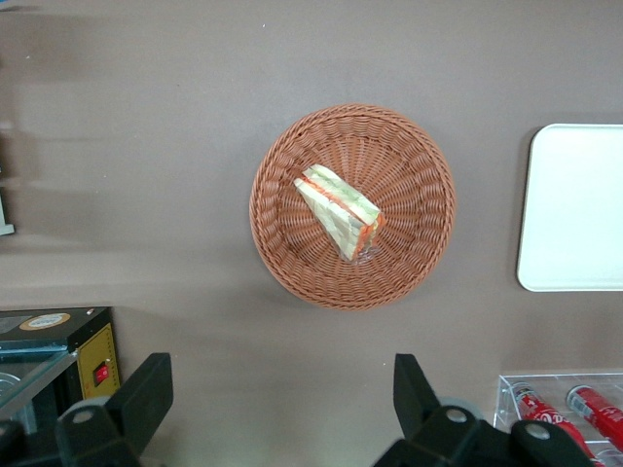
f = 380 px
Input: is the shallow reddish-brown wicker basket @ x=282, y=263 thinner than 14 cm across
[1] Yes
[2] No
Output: [2]
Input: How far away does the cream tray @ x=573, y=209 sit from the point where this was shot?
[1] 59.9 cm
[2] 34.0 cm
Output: [1]
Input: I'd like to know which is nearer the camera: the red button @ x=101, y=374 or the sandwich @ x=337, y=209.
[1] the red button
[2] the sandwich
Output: [2]
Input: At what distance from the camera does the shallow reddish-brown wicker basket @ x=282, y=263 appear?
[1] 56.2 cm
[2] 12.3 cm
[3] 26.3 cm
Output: [1]
